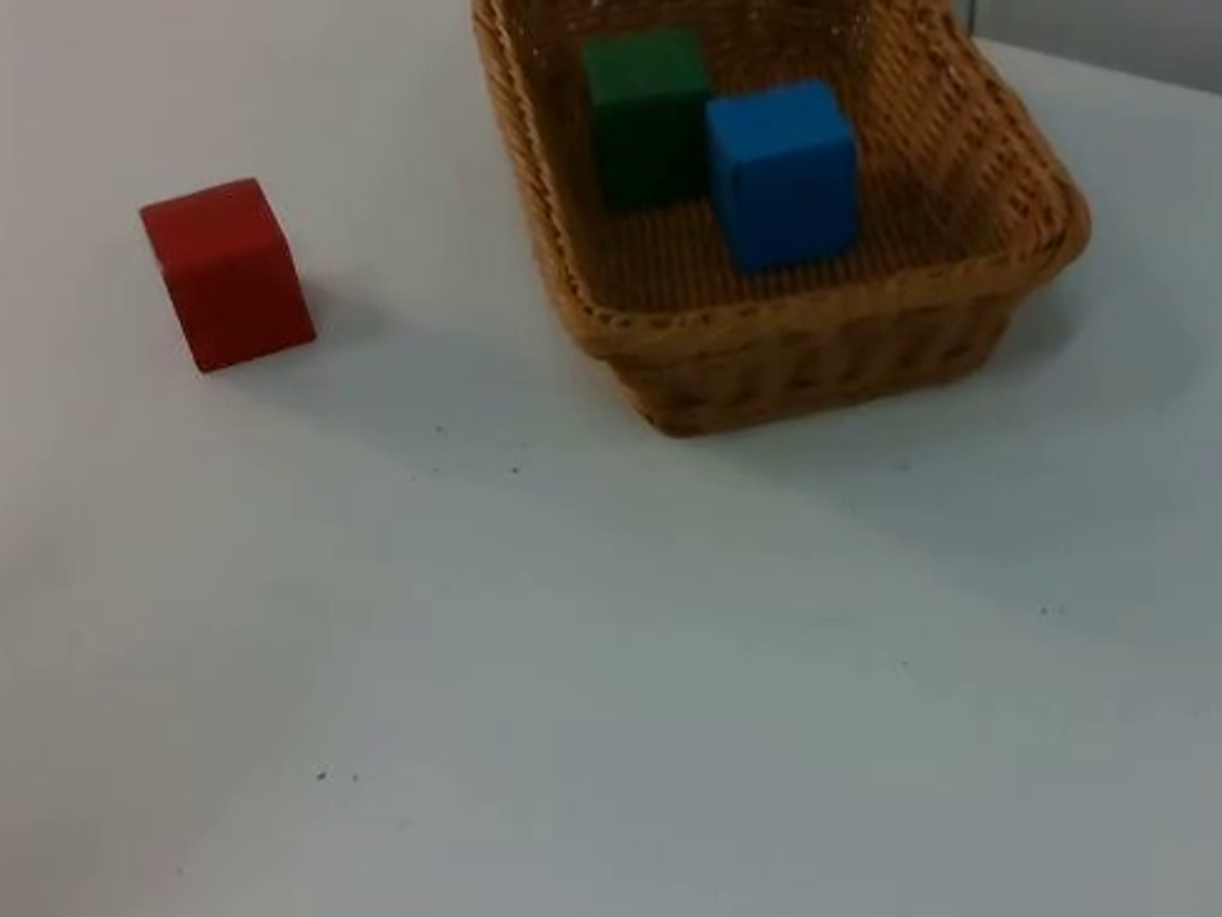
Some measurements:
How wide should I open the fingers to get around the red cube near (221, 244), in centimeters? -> 5 centimeters.
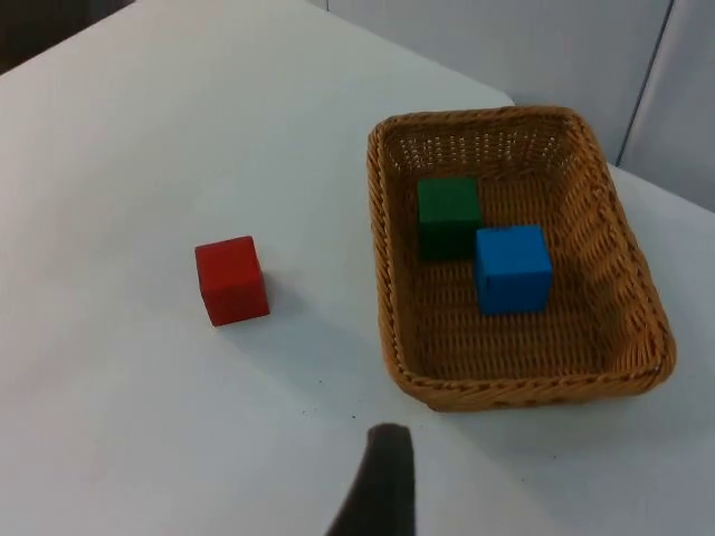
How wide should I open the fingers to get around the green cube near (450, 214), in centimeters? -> 5 centimeters.
